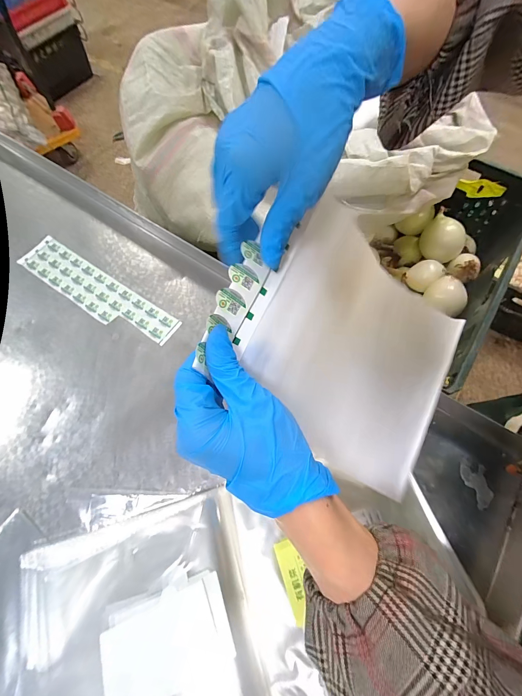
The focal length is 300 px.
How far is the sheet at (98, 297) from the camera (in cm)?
44.7
